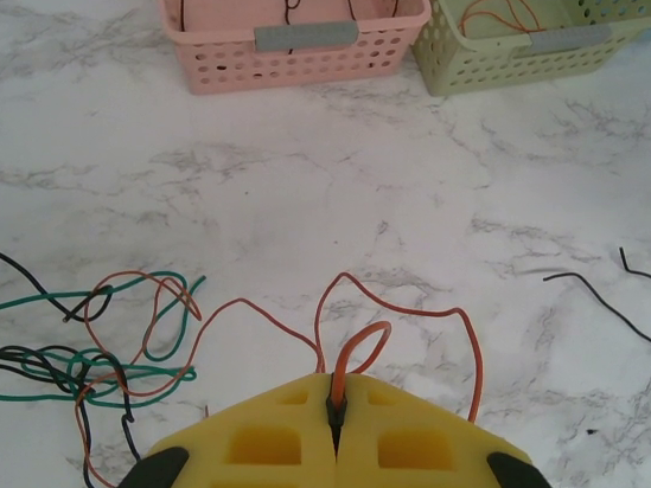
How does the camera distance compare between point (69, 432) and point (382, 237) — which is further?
point (382, 237)

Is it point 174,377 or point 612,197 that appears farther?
point 612,197

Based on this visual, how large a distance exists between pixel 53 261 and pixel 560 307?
0.41 meters

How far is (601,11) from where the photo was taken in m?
0.46

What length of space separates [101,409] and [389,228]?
0.26 meters

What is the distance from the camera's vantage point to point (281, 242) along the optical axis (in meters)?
0.38

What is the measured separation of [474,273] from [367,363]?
0.12 meters

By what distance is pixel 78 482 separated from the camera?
30.7 cm

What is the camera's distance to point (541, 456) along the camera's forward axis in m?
0.35

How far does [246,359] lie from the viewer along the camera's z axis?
1.138 ft

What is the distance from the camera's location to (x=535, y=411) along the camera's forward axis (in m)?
0.36

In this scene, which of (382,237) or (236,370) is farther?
(382,237)

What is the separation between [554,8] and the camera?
0.50 metres

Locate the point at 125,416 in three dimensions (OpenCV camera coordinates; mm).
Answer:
(-141, 122, 323)

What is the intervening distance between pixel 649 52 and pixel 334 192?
1.313 feet

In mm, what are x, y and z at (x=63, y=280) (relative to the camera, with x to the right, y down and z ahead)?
(-198, 27, 350)

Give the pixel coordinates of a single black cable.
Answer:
(616,313)

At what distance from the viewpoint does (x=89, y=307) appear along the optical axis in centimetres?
34.6
